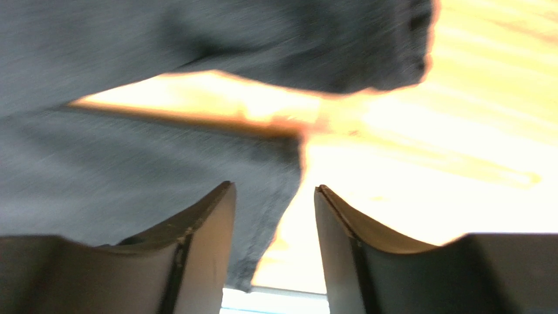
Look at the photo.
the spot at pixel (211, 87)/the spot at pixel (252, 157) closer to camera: The spot at pixel (211, 87).
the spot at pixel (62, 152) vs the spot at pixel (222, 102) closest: The spot at pixel (222, 102).
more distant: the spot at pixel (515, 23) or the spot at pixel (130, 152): The spot at pixel (130, 152).
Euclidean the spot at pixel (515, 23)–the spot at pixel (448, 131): 6.4 cm.
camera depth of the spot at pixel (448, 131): 17.3 cm.
